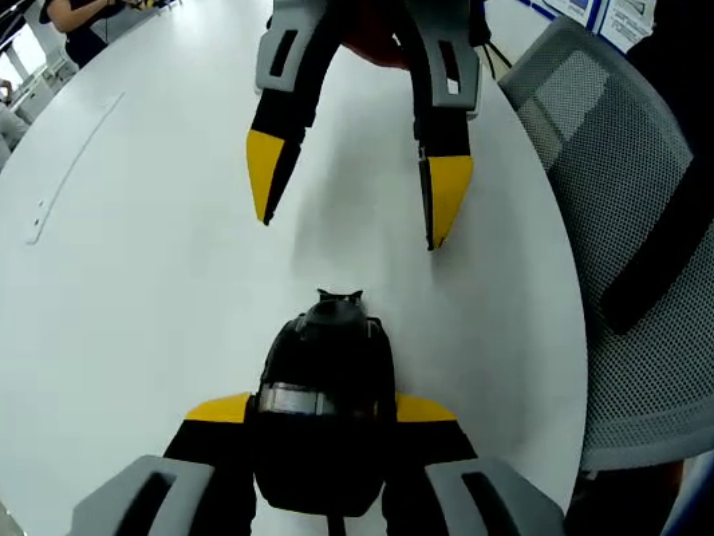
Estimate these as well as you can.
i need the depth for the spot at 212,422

75 mm

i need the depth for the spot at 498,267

191 mm

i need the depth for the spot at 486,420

152 mm

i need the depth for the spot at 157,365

152 mm

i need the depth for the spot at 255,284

178 mm

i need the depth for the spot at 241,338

165 mm

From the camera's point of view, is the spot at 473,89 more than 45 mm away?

Yes

